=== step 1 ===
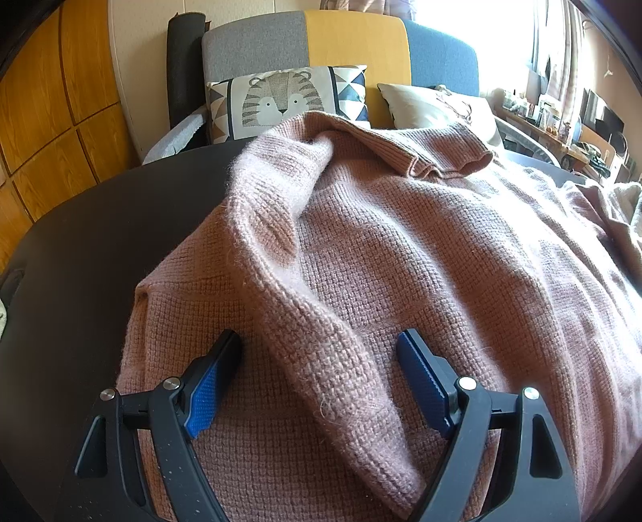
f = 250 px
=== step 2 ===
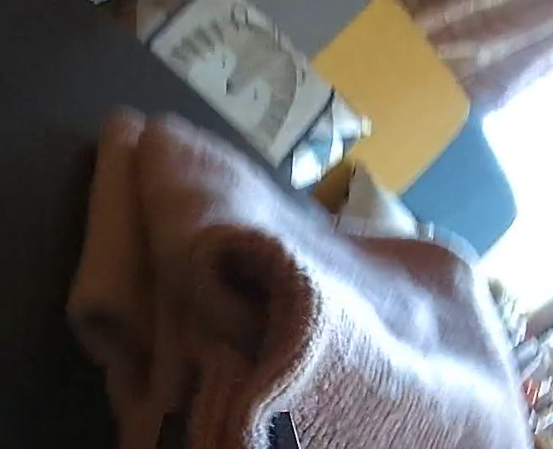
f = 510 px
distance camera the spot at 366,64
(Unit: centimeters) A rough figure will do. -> Roughly 103 cm.
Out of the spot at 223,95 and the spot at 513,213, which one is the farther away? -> The spot at 513,213.
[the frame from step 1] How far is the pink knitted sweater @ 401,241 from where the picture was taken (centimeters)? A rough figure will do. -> Roughly 14 cm.
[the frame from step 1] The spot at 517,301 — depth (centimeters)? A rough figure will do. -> Roughly 10 cm.
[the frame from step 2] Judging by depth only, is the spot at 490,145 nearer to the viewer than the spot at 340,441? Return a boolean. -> False
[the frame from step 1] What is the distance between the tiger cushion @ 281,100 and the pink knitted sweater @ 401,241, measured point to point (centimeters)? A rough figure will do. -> Roughly 68 cm.
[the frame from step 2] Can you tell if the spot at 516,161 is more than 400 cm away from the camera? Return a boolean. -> False
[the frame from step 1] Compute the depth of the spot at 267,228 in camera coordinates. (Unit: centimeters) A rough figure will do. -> Roughly 12 cm.
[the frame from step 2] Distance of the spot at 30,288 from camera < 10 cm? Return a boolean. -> False
